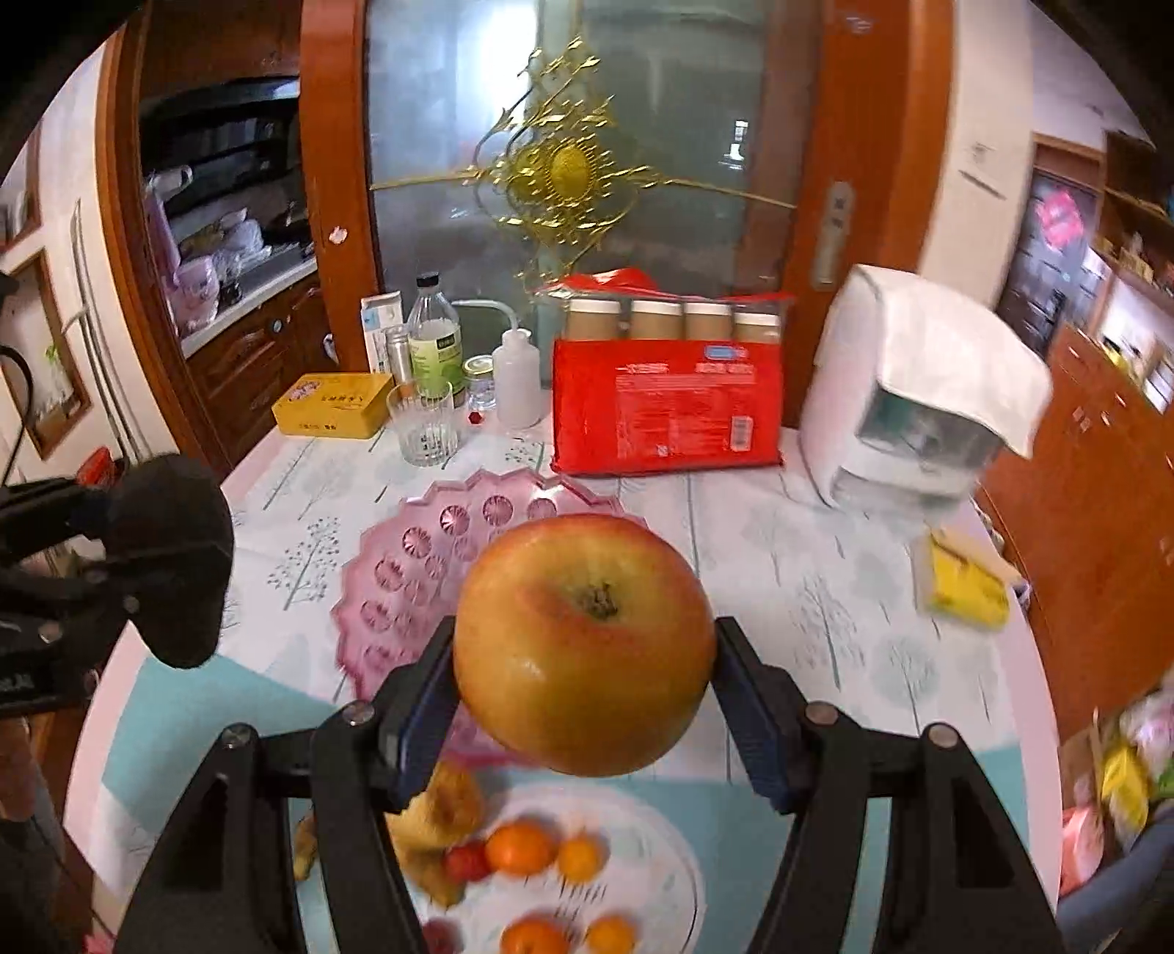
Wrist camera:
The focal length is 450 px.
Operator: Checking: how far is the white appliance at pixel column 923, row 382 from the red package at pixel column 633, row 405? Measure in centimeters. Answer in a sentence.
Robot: As the crow flies, the white appliance at pixel column 923, row 382 to the red package at pixel column 633, row 405 is 31.4 centimeters.
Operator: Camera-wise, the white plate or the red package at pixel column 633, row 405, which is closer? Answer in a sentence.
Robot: Of the red package at pixel column 633, row 405 and the white plate, the one nearer the lens is the white plate.
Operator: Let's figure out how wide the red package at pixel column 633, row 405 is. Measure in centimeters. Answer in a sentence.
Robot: The red package at pixel column 633, row 405 has a width of 14.8 centimeters.
